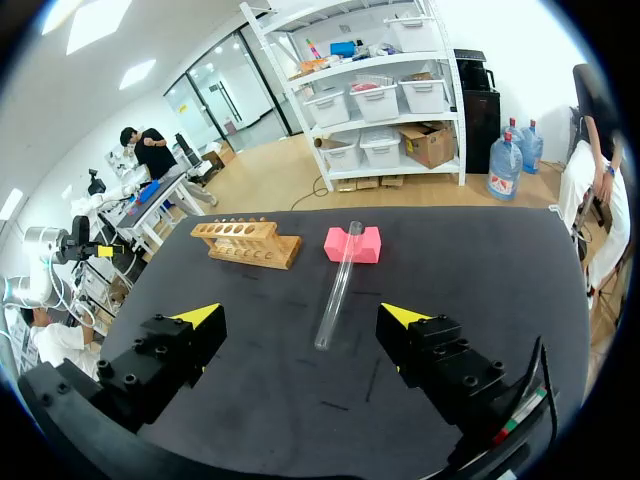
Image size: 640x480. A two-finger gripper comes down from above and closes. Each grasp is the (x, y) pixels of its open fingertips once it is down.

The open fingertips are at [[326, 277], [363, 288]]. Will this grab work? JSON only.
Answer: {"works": true}

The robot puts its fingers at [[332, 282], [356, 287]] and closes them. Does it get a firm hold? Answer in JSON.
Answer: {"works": true}

